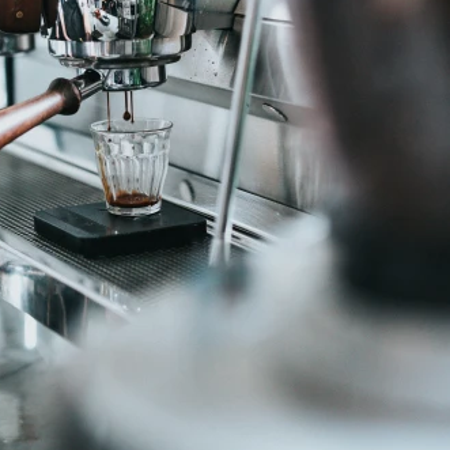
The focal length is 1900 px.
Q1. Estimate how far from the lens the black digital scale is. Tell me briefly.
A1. Approximately 1207 millimeters.

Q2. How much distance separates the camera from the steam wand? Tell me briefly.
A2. About 1102 millimeters.

